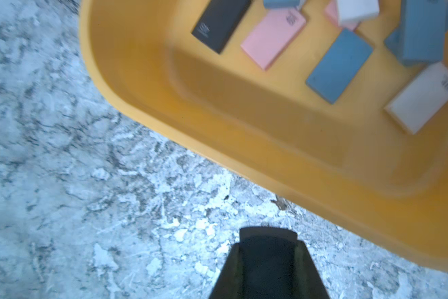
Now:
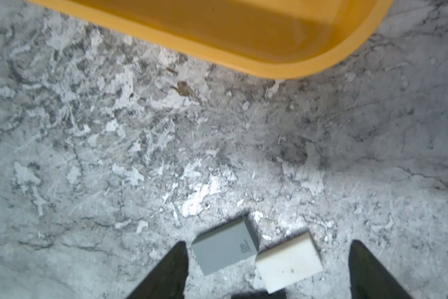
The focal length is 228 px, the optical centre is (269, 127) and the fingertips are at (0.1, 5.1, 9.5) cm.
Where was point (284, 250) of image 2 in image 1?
out of view
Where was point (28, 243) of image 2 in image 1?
out of view
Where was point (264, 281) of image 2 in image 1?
out of view
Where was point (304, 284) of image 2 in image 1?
out of view
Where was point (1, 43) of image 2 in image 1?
[106, 127]
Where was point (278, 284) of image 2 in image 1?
out of view
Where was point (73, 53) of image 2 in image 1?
[174, 148]
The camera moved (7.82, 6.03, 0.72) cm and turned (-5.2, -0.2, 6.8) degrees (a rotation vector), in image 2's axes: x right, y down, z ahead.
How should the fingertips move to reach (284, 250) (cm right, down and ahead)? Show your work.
Same point in image 1: out of view, so can't triangulate
Estimated depth ~ 16.4 cm
Right of the camera ~ 1.1 cm
Down from the camera ~ 8.3 cm
Offset = (right, down, depth) - fingertips = (1.1, 8.3, 16.4) - (0.1, 5.1, 9.5) = (1.0, 3.2, 6.9) cm
If I closed now, would that point be between the fingertips? no
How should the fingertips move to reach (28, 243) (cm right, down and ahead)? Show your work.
Same point in image 1: out of view, so can't triangulate
Estimated depth ~ 19.0 cm
Right of the camera ~ -20.1 cm
Down from the camera ~ 9.1 cm
Offset = (right, down, depth) - fingertips = (-20.1, 9.1, 19.0) - (0.1, 5.1, 9.5) = (-20.2, 4.0, 9.5) cm
If I closed now, would that point be between the fingertips? no
